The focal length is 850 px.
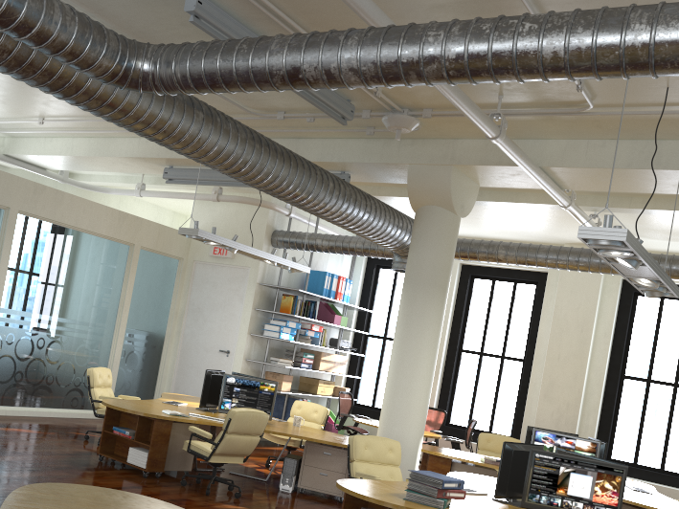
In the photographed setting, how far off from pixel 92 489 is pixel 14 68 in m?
2.97

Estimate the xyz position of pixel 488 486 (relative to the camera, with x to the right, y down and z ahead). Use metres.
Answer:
(1.47, 2.36, 9.19)

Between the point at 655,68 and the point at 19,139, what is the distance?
36.8 ft

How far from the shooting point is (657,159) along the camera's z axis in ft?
31.1

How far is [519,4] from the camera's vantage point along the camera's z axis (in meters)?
6.59

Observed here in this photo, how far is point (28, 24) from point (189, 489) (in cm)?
591

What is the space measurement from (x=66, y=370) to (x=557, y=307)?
8.66m

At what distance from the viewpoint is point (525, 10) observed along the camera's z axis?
668cm

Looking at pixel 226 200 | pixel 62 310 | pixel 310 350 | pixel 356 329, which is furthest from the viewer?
pixel 356 329

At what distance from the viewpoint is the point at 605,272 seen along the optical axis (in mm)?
12332

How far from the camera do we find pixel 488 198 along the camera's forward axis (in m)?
12.9

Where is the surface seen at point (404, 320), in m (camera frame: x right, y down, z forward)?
(0.74, 0.79, 10.54)

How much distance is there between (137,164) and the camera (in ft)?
42.2

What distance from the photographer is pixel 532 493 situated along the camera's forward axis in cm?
772

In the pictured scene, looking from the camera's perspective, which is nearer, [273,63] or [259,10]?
[273,63]

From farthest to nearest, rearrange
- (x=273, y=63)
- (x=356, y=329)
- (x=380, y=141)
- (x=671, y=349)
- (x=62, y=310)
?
(x=671, y=349) > (x=356, y=329) > (x=62, y=310) > (x=380, y=141) > (x=273, y=63)

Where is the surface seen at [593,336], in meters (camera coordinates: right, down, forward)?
(4.19, 1.43, 16.06)

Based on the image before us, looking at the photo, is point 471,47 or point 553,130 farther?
point 553,130

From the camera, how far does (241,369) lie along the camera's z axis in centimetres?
1473

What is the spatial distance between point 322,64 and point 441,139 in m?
5.31

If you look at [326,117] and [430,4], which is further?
[326,117]

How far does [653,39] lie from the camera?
4.52m

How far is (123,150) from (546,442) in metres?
7.15
